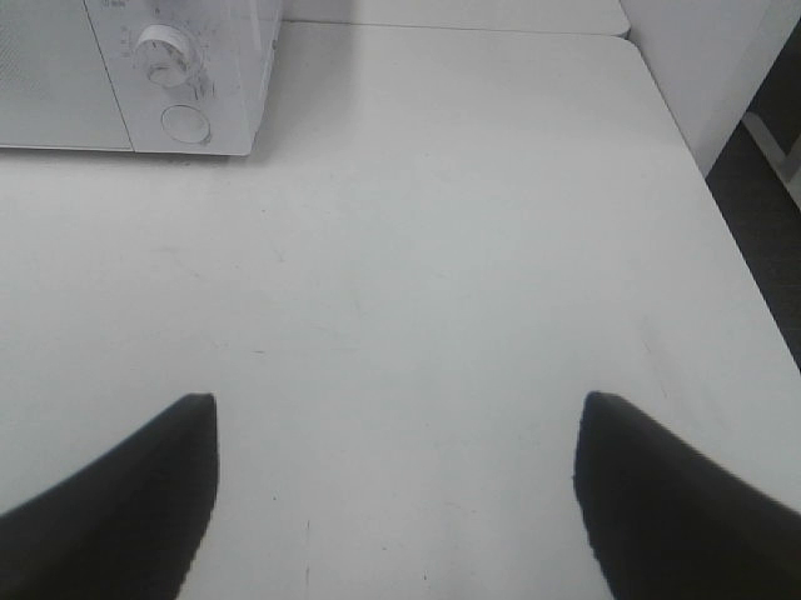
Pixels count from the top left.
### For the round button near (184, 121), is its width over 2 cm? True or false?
true

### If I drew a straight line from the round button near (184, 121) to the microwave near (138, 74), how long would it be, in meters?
0.046 m

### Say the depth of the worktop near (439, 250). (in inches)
18.6 in

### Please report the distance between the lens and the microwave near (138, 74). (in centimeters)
44.9 cm

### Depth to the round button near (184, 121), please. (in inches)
18.9 in

